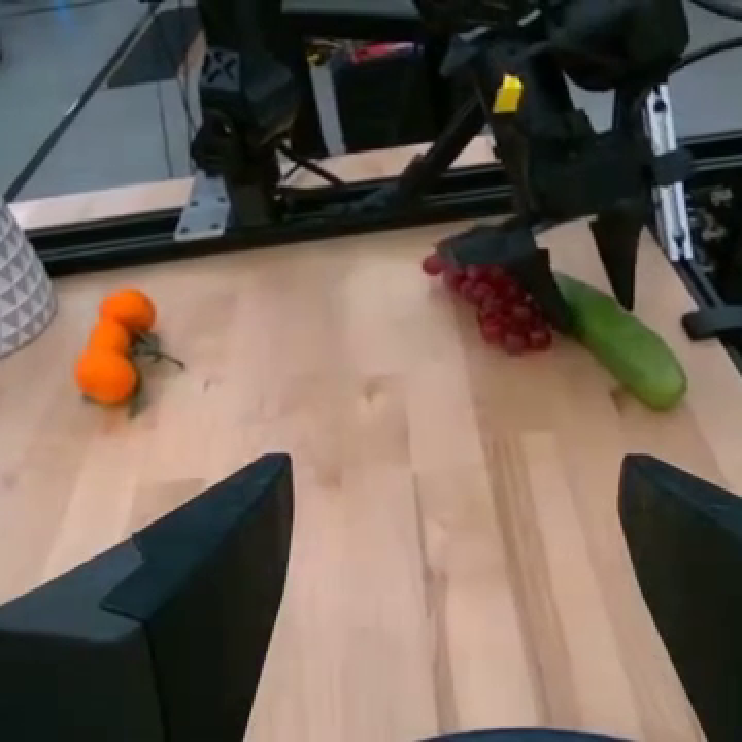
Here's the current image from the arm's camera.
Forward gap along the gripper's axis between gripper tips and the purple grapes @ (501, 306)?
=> Approximately 15.6 inches
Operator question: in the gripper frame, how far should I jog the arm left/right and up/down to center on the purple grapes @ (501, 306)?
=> Right by 2.8 inches and down by 2.6 inches
